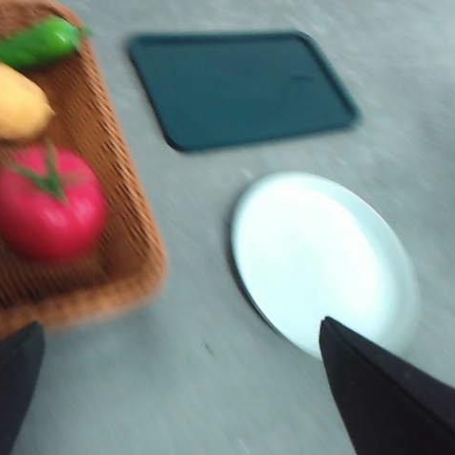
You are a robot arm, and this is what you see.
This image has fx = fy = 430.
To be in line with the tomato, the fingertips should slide 0.090 m to the left.
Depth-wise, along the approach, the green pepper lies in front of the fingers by 0.292 m.
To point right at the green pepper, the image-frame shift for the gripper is up.
